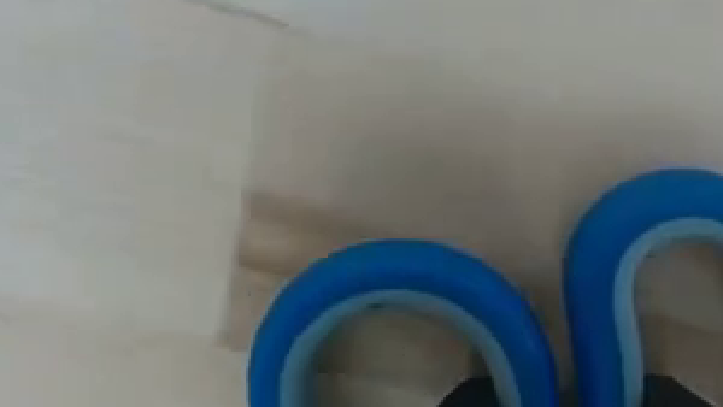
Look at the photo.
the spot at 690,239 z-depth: 3.6 in
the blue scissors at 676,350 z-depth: 3.9 in
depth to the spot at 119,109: 4.0 in
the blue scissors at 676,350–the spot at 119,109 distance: 3.0 in
